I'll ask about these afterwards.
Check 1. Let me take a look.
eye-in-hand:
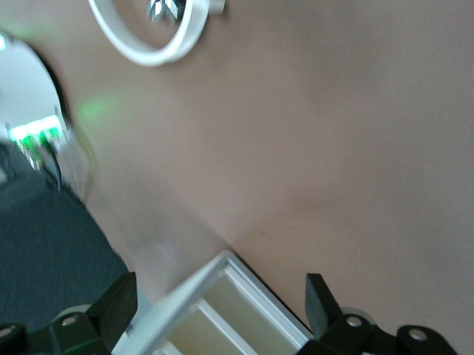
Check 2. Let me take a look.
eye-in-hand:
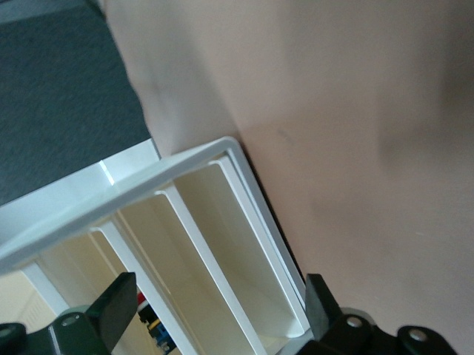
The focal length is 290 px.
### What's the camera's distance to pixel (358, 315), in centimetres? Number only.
10.6

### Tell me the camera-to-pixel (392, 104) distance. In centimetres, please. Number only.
14.7

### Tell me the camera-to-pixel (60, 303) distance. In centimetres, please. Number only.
29.0

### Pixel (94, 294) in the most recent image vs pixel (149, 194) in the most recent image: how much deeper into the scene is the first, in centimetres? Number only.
8.4

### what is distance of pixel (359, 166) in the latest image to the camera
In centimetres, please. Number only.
18.7

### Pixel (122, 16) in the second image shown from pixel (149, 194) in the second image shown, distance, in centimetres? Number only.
33.8

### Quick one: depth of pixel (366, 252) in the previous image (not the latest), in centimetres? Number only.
30.8

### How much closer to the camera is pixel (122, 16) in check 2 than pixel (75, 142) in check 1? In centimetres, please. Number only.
11.4

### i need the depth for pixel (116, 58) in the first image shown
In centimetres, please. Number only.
37.5

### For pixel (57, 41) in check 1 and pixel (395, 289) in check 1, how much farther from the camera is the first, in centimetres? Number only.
11.6

